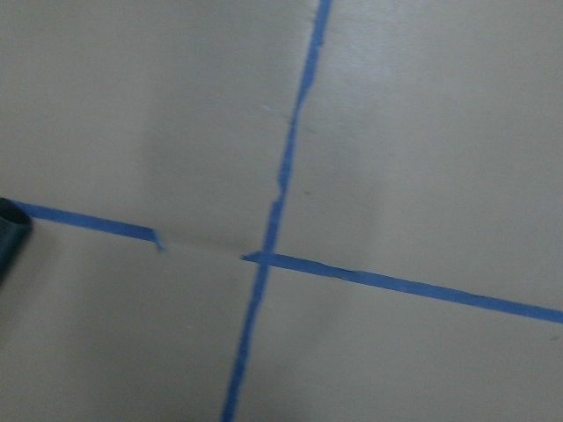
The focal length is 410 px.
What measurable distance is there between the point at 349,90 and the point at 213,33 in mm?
120

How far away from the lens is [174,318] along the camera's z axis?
319mm

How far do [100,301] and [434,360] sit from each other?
0.879 ft

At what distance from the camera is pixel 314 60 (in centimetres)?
33.2

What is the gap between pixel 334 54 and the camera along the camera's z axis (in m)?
0.33

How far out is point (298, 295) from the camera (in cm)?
32.3

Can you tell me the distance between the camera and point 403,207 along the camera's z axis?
0.33 m

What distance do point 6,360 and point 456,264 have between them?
14.28 inches

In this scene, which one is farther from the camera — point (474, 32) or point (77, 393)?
point (474, 32)

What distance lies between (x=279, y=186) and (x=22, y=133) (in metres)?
0.21

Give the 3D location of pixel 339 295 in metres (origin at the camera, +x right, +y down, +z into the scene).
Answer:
(0.045, 0.069, 0.324)

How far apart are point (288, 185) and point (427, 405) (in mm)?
208

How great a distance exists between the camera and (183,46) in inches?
12.94

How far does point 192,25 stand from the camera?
33.0 cm

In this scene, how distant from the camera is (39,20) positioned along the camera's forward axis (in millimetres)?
325

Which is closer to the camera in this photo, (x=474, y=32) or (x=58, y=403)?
(x=58, y=403)

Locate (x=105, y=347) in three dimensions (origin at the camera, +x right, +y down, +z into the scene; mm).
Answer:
(-138, 108, 316)

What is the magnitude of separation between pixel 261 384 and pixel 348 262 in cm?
11.8

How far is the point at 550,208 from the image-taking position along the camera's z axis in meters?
0.33

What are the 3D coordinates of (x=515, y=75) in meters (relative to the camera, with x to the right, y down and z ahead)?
(0.194, -0.112, 0.338)
